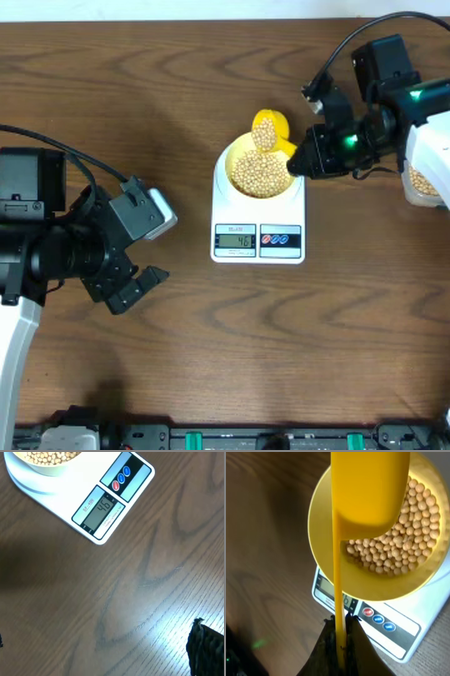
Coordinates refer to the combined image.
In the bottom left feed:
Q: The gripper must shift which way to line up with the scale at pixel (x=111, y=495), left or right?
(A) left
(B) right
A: (B) right
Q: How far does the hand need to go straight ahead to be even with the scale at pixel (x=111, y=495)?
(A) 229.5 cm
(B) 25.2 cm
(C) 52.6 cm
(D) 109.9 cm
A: (B) 25.2 cm
